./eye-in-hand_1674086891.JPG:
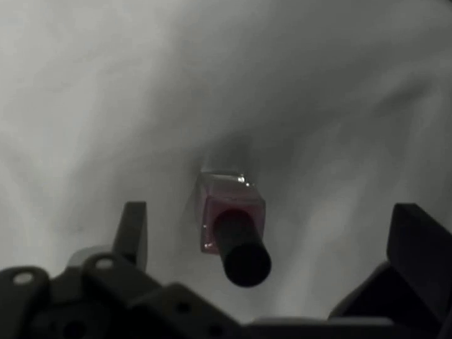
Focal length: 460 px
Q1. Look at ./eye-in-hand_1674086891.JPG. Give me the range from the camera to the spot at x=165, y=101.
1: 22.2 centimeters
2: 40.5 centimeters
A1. 1

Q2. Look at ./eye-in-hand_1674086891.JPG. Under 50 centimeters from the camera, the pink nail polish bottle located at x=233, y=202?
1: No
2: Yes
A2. 2

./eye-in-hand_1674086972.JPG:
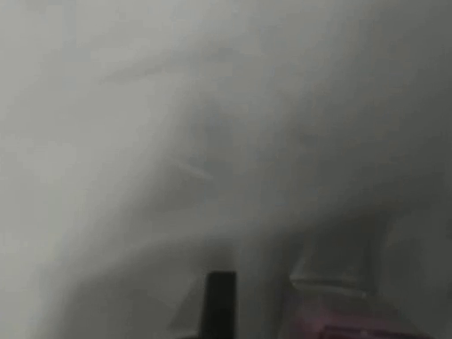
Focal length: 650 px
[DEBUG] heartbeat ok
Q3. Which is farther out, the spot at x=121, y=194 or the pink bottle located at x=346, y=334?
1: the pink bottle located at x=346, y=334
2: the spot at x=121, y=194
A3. 2

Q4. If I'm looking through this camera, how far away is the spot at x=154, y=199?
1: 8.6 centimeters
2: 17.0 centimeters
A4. 2

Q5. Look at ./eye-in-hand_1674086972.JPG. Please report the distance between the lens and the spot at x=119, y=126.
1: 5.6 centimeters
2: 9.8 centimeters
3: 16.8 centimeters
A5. 3

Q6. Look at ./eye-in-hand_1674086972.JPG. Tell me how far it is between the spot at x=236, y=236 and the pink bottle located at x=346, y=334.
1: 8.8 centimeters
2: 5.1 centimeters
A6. 2

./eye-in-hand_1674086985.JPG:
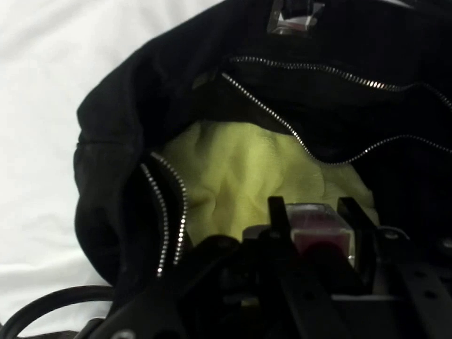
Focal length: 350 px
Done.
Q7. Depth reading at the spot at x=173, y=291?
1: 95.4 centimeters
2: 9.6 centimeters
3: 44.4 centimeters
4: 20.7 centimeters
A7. 2

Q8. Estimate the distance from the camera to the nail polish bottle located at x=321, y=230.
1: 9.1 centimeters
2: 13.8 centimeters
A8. 2

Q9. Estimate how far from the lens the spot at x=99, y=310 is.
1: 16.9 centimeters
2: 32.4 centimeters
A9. 2

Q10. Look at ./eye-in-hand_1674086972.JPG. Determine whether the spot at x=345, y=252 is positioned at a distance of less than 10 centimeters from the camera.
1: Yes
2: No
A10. 2

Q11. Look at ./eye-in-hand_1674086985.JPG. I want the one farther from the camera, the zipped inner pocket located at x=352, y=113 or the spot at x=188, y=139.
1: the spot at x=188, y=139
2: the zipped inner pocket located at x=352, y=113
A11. 1

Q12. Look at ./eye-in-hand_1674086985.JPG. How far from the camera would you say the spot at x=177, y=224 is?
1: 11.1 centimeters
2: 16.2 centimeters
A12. 2

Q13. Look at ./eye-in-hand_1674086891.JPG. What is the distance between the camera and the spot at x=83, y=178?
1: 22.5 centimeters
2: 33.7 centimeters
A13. 1

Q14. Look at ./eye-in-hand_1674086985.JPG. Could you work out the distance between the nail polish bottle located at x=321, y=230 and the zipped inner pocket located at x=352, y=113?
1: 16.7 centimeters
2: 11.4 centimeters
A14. 2

